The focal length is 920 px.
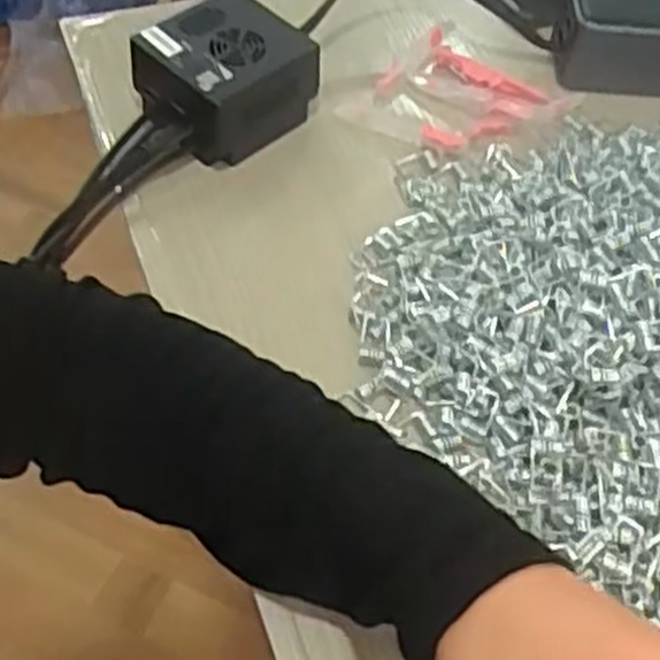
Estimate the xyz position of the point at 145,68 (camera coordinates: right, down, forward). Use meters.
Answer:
(-0.098, -0.139, 0.485)

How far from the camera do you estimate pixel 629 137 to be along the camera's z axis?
0.51 meters

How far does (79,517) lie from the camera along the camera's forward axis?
1.10 m

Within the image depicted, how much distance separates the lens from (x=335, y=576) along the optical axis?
32.2 cm

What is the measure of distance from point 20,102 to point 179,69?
3.549 ft

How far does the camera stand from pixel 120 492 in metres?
0.38

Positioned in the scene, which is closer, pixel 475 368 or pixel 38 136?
pixel 475 368

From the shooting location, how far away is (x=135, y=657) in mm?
1061

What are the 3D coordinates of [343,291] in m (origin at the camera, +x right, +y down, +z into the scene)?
(0.007, -0.019, 0.454)

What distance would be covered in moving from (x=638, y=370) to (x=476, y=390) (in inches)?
2.88

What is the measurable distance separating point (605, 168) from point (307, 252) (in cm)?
16.7

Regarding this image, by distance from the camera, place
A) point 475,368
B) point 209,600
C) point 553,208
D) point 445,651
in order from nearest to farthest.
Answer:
point 445,651 < point 475,368 < point 553,208 < point 209,600

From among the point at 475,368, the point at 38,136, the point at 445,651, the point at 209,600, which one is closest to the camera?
the point at 445,651

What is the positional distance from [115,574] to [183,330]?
78.1cm

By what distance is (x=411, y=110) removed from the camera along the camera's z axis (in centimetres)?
52.8

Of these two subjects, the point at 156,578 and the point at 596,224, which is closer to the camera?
the point at 596,224

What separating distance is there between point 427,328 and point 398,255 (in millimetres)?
48

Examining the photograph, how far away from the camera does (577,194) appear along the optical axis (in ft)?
1.55

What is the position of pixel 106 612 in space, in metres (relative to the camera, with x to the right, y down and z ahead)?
(-0.254, 0.320, 1.074)

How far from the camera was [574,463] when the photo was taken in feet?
1.30

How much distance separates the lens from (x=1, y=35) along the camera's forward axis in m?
1.49

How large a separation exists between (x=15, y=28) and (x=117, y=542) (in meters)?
0.87

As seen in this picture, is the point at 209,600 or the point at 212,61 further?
the point at 209,600
